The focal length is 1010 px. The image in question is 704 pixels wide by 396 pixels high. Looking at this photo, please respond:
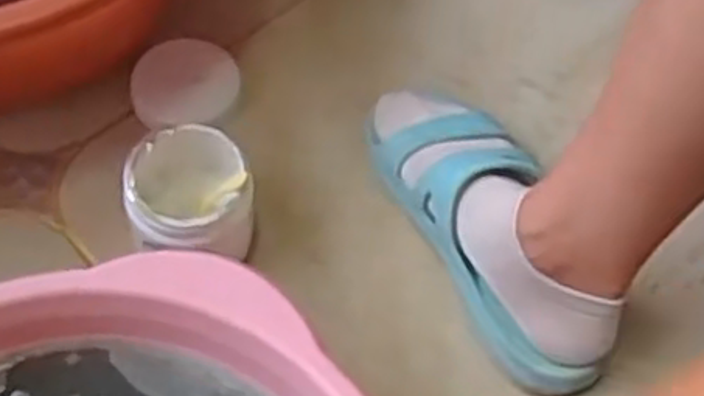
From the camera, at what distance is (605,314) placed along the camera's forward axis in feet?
2.114

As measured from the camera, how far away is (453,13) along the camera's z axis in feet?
2.731

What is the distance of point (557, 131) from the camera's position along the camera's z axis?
31.45 inches

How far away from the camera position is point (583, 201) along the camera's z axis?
1.920ft

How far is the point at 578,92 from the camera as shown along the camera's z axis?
0.809 metres

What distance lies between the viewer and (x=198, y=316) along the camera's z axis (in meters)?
0.554

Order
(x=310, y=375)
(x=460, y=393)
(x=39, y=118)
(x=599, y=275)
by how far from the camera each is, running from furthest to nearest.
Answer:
1. (x=39, y=118)
2. (x=460, y=393)
3. (x=599, y=275)
4. (x=310, y=375)

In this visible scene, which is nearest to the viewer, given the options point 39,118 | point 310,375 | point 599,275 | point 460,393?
point 310,375

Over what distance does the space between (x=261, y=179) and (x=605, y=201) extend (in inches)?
10.52

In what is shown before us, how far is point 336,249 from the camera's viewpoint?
72.4 cm

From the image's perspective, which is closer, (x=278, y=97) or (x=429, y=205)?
(x=429, y=205)

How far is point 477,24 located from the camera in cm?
83.0

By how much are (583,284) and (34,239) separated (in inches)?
14.62

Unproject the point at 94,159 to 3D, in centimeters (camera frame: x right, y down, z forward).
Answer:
(-19.0, -2.8, 72.7)

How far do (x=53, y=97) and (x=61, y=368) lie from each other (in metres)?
0.266

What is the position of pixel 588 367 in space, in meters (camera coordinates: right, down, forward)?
(0.145, 0.105, 0.666)

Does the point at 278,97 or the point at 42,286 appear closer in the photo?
the point at 42,286

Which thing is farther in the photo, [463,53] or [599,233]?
[463,53]

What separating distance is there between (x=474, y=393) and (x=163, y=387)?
21.7 cm

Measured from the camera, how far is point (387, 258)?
2.343 feet

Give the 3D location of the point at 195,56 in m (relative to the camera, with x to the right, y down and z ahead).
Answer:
(-0.123, -0.111, 0.782)

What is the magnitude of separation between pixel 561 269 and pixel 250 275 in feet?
0.611

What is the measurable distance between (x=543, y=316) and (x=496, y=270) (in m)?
0.039
